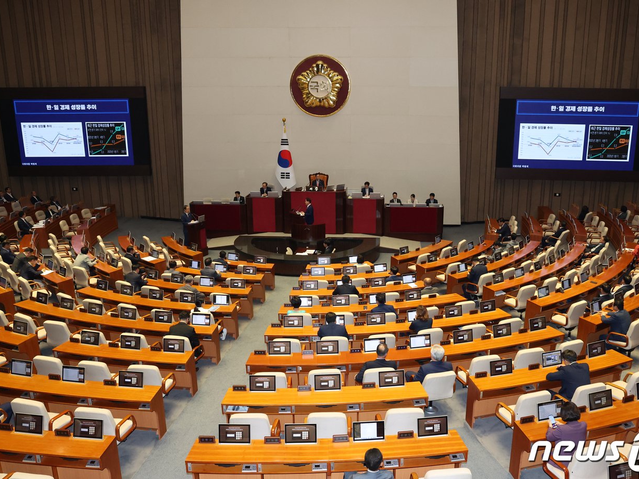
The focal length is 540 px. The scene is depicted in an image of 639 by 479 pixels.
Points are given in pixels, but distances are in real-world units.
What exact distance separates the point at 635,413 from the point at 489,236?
373 inches

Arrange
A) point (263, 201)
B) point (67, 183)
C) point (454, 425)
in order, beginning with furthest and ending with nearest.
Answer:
point (67, 183) > point (263, 201) > point (454, 425)

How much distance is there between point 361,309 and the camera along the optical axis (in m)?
10.2

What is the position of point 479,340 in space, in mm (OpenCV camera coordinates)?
(2551, 1603, 8633)

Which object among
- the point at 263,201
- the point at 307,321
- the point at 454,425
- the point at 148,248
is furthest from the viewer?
the point at 263,201

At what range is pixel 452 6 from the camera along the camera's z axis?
59.0 ft

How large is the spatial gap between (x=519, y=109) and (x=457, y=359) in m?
12.9

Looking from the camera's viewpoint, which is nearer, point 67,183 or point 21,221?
point 21,221

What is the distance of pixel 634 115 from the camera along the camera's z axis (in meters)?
18.3

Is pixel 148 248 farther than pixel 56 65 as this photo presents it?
No

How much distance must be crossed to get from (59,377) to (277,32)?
14503 mm

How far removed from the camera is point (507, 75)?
18948mm

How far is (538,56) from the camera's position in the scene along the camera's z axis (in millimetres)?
18720

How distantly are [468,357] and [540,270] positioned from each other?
4.34 meters

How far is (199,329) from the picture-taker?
9331mm

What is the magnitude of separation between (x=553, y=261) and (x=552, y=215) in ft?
16.0

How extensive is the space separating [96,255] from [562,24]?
54.8ft

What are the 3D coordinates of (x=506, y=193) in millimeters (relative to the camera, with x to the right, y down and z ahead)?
(6905, -1697, 19997)

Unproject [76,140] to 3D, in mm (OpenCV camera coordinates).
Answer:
(-9092, -3716, 20241)

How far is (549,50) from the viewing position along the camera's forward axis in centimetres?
1864

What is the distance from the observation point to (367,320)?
9.43 metres

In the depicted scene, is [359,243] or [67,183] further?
[67,183]

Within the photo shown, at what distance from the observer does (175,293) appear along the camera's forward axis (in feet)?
36.0
